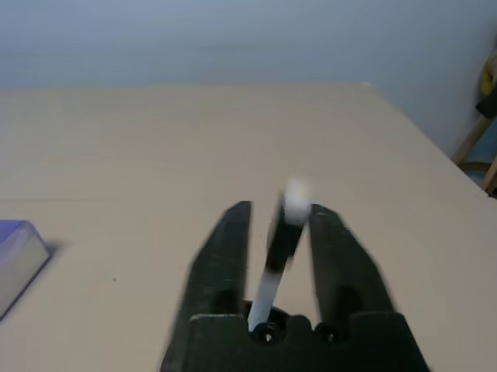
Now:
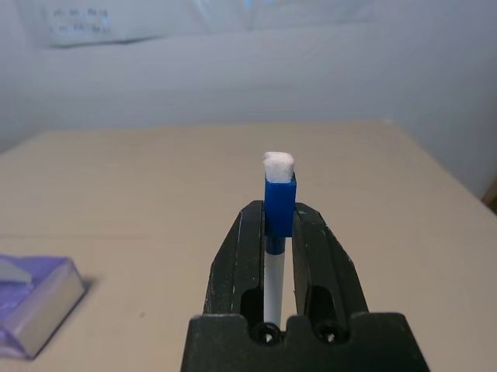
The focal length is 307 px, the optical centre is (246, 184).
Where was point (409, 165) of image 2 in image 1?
[386, 125]
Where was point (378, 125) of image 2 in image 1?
[356, 86]
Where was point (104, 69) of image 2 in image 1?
[62, 20]
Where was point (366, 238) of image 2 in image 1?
[343, 196]
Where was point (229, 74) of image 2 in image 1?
[202, 29]
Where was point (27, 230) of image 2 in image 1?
out of view
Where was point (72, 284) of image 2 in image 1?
[34, 248]
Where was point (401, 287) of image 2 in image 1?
[377, 242]
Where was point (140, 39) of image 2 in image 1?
out of view
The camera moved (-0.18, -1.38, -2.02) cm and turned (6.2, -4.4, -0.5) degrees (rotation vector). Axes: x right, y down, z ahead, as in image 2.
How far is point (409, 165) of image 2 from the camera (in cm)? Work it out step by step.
In image 1: (386, 125)
Lens distortion: small
Corrected for the turn = (386, 125) rotated by (-6.2, 4.4, 0.5) degrees = (414, 159)
Shift in y = 159 - 165 = -6 px, too small to triangulate
Depth ≈ 68.6 cm
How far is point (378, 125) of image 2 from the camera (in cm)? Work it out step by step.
In image 1: (356, 86)
Lens distortion: small
Corrected for the turn = (356, 86) rotated by (-6.2, 4.4, 0.5) degrees = (381, 120)
Shift in y = 120 - 125 = -5 px, too small to triangulate
Depth ≈ 95.2 cm
